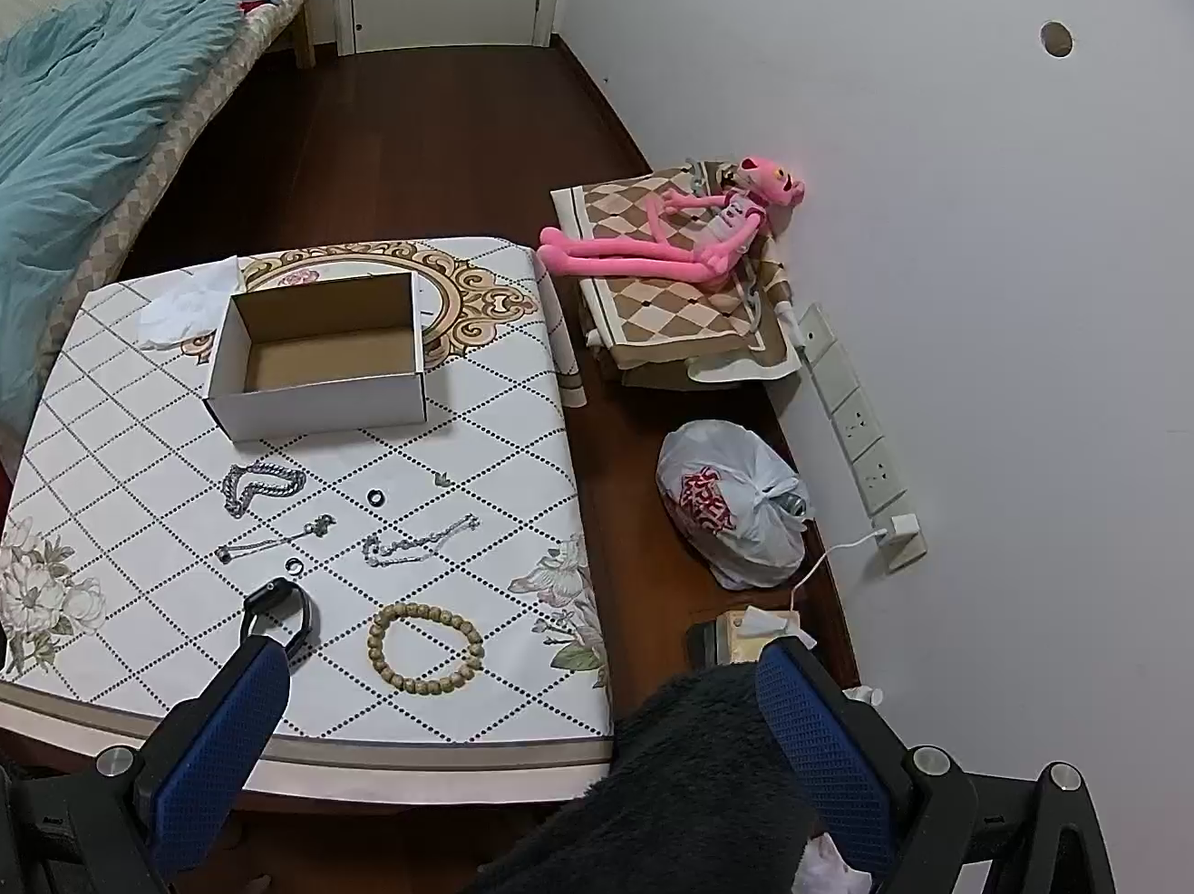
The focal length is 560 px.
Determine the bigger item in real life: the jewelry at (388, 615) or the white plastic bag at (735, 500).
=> white plastic bag
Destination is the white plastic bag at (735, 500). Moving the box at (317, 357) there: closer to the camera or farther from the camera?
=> farther
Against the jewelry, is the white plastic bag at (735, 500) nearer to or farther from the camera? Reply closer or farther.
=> farther
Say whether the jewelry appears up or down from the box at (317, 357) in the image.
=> down
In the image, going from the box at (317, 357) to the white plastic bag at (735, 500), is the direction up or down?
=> down
